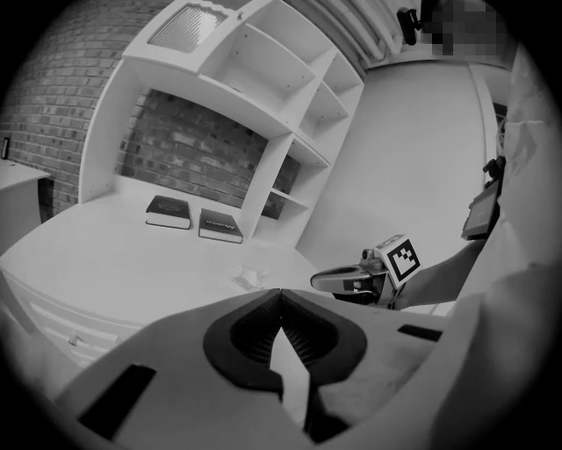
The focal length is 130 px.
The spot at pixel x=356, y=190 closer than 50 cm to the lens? no
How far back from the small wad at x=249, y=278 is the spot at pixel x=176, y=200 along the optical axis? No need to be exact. approx. 20 cm
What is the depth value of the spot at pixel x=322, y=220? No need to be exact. approx. 102 cm
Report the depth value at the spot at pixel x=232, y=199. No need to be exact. approx. 77 cm
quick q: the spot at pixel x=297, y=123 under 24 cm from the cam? no
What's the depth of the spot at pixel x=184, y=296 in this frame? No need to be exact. approx. 21 cm
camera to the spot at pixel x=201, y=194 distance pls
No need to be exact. approx. 67 cm
